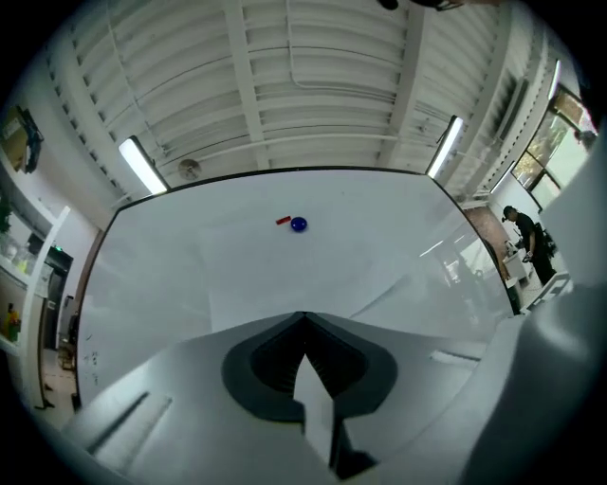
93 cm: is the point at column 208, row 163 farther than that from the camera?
Yep.
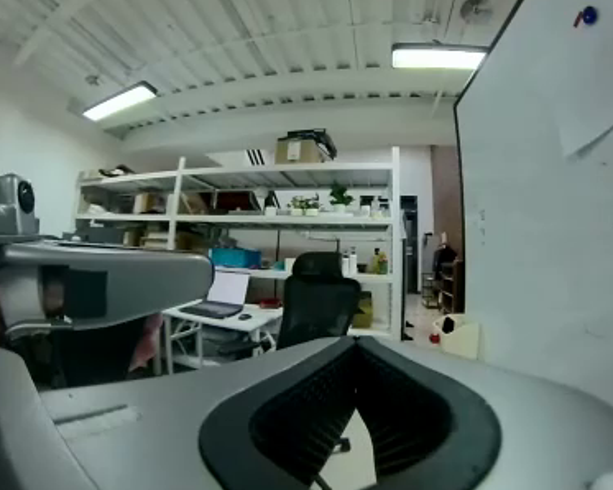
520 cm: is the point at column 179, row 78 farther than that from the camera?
Nope.
